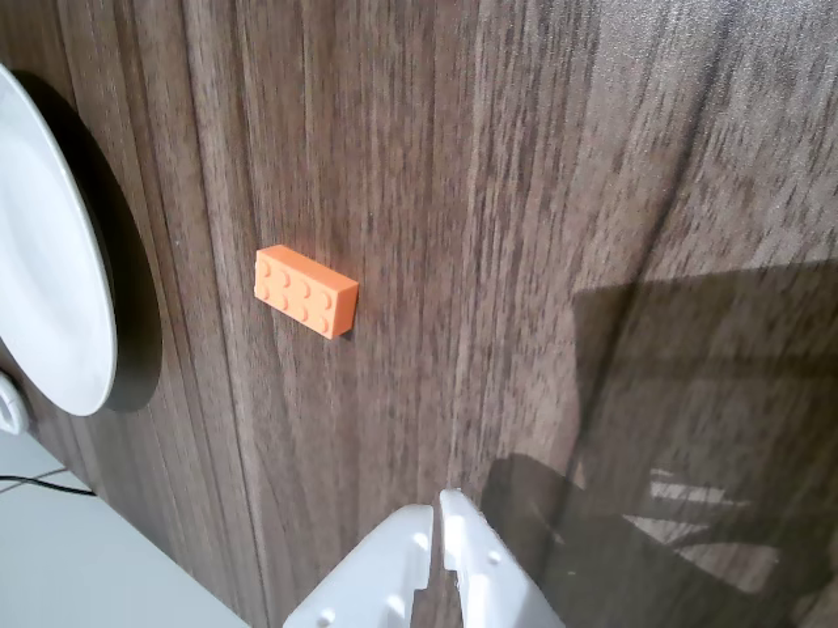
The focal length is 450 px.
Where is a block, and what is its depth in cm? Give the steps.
Pixel: (305, 289)
Edge pixels: (255, 262), (354, 317)
Span in the image = sqrt((354 - 255)^2 + (317 - 262)^2) = 113 px
Real span: about 3.7 cm
Distance = focal length * real span / span in the image = 450 * 3.7 / 113 = 14.7 cm
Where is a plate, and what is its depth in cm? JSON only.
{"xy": [54, 268], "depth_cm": 25.7}
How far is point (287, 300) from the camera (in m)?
0.150
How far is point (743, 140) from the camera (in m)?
0.084
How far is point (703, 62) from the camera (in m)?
0.083
